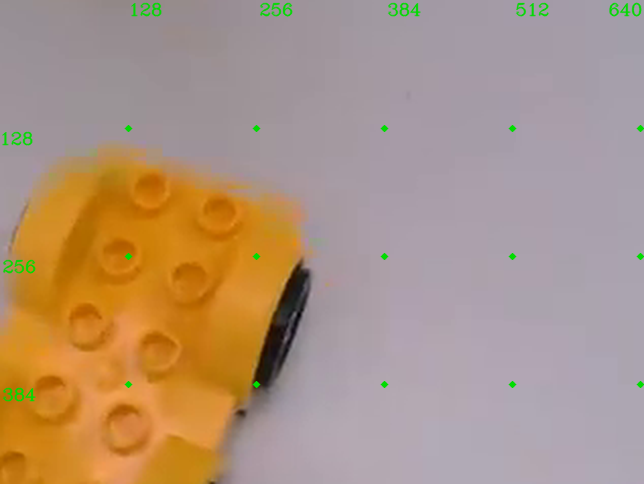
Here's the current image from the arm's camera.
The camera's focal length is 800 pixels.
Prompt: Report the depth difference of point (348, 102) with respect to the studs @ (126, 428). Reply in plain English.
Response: Around 2.3 in, I think.

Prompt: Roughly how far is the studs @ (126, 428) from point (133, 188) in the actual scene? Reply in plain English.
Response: Roughly 2.0 in in a straight line.

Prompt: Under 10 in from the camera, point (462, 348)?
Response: Yep

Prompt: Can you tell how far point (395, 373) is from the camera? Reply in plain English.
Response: Maybe 7.1 in.

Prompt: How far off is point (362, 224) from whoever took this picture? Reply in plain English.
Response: Its depth is about 7.7 in.

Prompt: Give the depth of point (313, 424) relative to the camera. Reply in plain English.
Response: Approximately 6.9 in.

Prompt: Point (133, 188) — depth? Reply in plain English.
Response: 6.5 in or so.

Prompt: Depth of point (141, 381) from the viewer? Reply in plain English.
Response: Somewhere near 6.1 in.

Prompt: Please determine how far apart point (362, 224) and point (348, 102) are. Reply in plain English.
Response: Close to 1.4 in.

